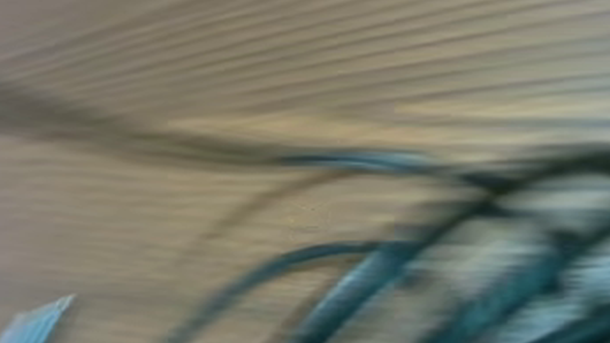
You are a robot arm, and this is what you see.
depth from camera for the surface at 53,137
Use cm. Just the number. 27.4
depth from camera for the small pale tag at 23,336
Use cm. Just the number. 22.1
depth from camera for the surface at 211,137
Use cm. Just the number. 23.0
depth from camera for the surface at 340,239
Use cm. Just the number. 18.6
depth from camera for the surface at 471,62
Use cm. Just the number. 19.0
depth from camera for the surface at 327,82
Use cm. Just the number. 21.5
